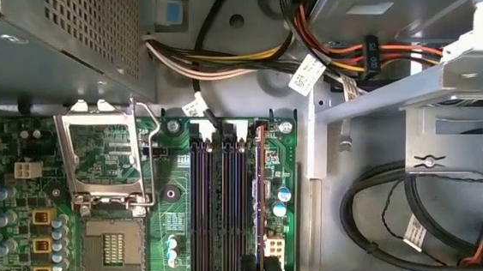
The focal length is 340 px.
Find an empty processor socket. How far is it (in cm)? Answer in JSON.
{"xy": [111, 248], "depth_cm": 22.1}
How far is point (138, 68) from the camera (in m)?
0.186
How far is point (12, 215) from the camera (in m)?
0.219
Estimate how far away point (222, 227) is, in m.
0.216
